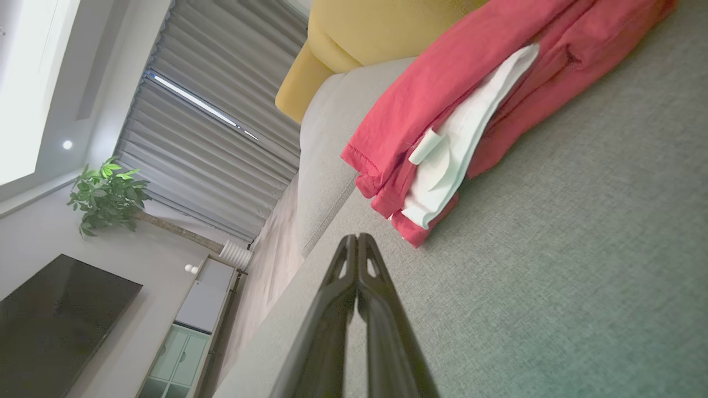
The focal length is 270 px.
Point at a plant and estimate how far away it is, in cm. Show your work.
Position in the image: (109, 195)
Edge pixels: (69, 205), (144, 190)
Span in the image = √((144 - 69)² + (205 - 190)²) = 76 px
Real span ≈ 76.3 cm
Distance from the camera = focal length · real span / span in the image = 270 · 76.3 / 76 = 271.1 cm
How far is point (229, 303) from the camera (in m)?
3.164
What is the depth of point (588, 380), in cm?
10.1
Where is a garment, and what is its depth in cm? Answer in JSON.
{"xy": [586, 32], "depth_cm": 14.0}
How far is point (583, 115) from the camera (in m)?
0.151
